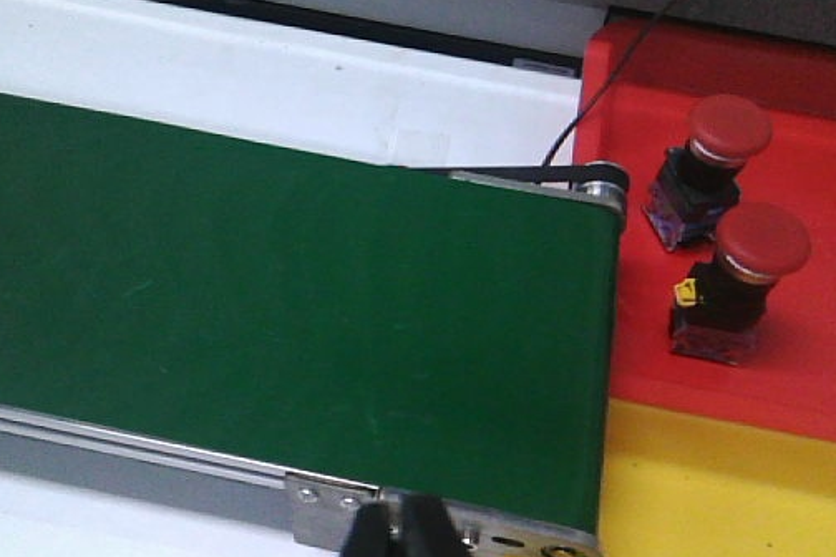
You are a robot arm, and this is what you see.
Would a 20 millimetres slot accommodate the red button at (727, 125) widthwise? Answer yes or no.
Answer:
no
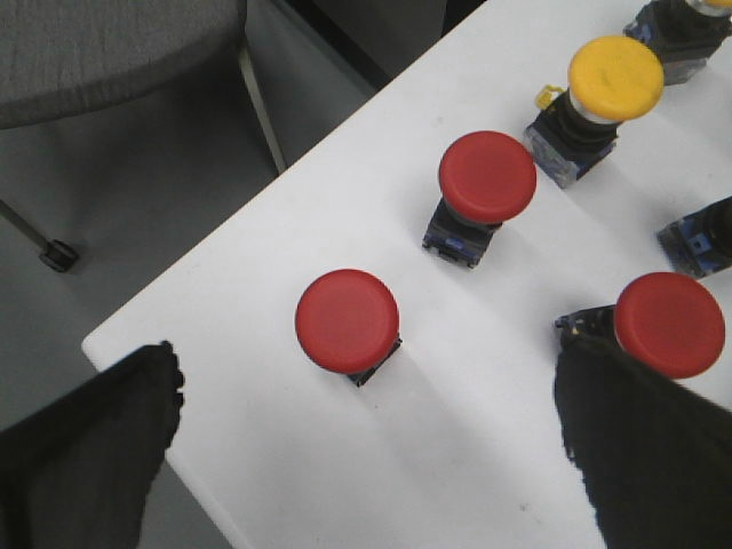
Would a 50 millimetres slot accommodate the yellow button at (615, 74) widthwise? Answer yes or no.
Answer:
yes
